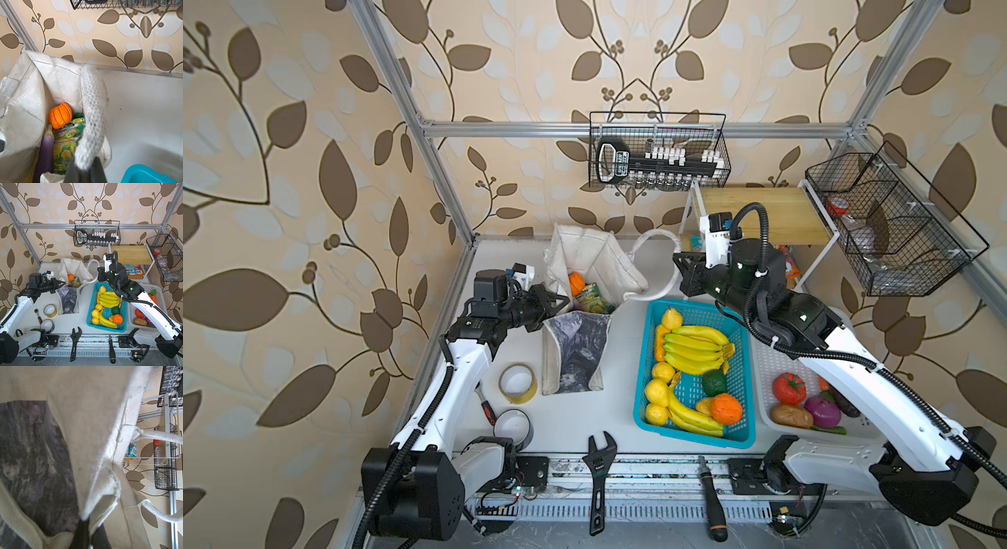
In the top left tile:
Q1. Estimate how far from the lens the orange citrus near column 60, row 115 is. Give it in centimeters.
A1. Along the camera's viewing axis, the orange citrus near column 60, row 115 is 44.2 cm out.

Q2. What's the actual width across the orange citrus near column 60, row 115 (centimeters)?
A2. For the orange citrus near column 60, row 115, the width is 6.7 cm.

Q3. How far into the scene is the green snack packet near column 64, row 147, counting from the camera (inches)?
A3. The range from the camera to the green snack packet near column 64, row 147 is 16.0 in.

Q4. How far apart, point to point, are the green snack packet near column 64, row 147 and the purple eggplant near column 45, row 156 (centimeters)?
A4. As the crow flies, the green snack packet near column 64, row 147 to the purple eggplant near column 45, row 156 is 5.1 cm.

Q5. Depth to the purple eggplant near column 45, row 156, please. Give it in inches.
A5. The purple eggplant near column 45, row 156 appears at a camera distance of 15.2 in.

